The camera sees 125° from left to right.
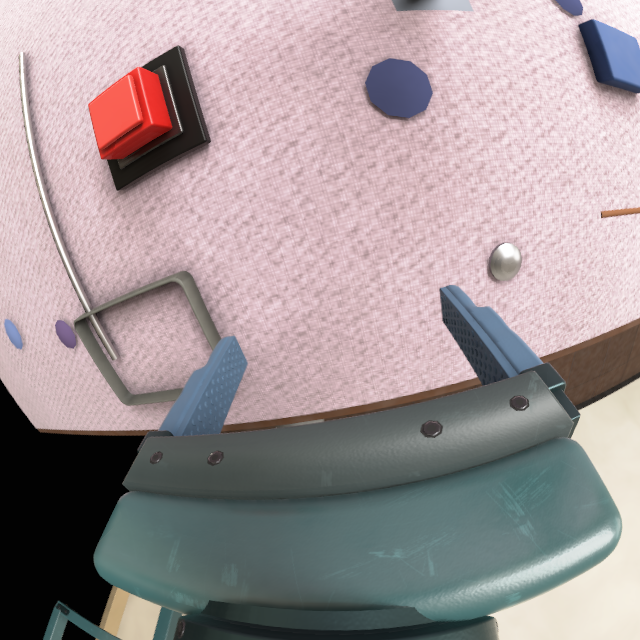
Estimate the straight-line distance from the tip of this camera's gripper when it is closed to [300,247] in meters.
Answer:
0.105

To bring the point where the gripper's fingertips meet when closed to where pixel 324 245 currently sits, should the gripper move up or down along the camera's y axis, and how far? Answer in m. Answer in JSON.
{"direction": "up", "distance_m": 0.065}

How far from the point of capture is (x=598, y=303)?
23.7 centimetres

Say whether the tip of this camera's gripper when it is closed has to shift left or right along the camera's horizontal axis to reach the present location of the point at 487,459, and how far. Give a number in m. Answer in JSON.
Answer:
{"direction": "right", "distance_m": 0.022}

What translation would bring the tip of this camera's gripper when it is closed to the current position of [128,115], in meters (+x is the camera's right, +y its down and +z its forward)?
(-0.143, -0.147, -0.015)

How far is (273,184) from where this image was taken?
209mm

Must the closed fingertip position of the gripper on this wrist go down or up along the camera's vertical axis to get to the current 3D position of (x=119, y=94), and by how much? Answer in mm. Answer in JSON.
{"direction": "up", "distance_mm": 165}

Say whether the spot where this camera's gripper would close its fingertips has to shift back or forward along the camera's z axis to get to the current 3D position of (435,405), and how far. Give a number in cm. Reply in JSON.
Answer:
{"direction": "back", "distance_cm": 9.3}

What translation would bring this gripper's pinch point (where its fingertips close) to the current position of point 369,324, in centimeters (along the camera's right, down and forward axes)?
(3.6, 0.0, 11.1)

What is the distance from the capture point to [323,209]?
21.8cm

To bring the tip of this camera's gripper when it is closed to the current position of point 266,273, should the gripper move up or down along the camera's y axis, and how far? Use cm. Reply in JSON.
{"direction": "up", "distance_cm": 4.4}

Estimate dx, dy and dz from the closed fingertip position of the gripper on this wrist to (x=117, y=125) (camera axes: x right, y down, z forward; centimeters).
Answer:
(-15.4, -14.3, -1.2)

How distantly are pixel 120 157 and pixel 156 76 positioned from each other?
7.3 centimetres

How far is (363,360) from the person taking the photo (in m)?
0.282

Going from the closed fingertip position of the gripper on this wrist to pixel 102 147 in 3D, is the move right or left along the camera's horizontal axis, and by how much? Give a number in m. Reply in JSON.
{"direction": "left", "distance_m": 0.171}

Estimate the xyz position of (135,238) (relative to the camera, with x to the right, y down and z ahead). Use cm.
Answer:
(-17.4, -7.7, 23.1)

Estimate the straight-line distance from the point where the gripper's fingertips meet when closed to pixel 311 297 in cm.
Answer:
10.5

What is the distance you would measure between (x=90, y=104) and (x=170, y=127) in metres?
0.074

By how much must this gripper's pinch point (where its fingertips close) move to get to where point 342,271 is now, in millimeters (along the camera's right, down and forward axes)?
(10, -45, 89)

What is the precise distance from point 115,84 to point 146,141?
5.7 centimetres
